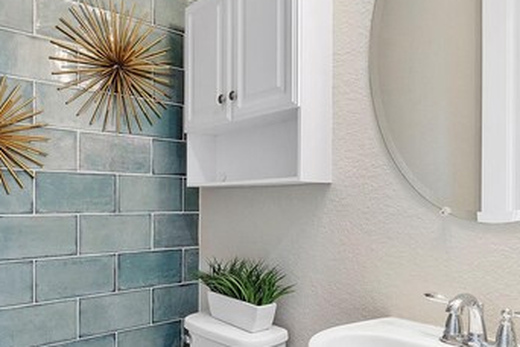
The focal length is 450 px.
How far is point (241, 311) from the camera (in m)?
1.488
